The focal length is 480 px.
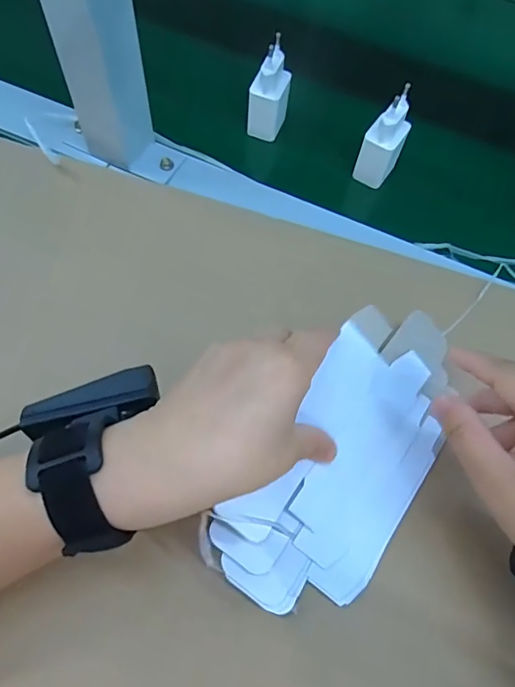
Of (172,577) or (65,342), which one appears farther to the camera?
(65,342)

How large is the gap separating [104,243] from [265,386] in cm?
24.3

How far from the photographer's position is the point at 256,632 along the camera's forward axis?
0.29m

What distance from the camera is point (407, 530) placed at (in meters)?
0.30

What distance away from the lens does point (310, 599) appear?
0.988 ft

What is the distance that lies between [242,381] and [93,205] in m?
0.25

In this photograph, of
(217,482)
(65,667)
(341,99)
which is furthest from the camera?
(341,99)

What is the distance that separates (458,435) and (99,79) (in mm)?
319

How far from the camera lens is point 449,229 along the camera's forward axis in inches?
18.40

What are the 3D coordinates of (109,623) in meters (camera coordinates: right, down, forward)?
(-0.084, 0.159, 0.274)

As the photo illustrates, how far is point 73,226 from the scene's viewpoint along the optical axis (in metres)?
0.39

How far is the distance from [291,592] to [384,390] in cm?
12.9

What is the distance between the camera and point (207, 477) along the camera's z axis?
8.39 inches

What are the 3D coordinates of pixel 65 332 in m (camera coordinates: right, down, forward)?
(-0.152, -0.008, 0.383)

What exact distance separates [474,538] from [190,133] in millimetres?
473

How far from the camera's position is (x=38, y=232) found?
1.249ft

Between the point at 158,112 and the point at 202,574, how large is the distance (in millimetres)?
447

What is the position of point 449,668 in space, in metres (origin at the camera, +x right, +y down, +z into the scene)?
(0.109, 0.185, 0.275)

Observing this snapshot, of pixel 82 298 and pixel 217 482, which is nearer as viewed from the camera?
pixel 217 482

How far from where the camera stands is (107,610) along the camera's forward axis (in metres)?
0.28

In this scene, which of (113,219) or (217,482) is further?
(113,219)

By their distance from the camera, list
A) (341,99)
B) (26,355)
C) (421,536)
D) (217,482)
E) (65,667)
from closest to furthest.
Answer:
(217,482), (65,667), (421,536), (26,355), (341,99)

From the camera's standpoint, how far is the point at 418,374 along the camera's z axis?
0.31 meters
